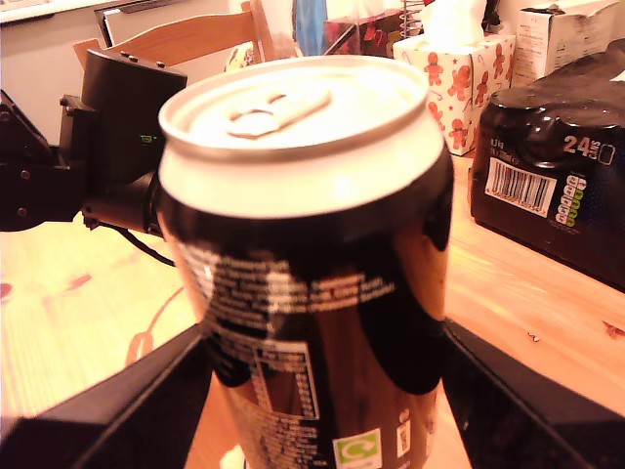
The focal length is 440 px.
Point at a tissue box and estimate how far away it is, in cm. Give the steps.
Location: (465, 73)
Opposite edges: (453, 48), (456, 154)
Size in the image = sqrt((456 - 453)^2 + (154 - 48)^2) = 106 px
Real size ≈ 12.3 cm
Distance = focal length * real size / size in the image = 440 * 12.3 / 106 = 51.1 cm
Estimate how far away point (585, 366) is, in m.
0.29
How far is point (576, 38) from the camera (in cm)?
48.9
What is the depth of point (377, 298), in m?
0.08
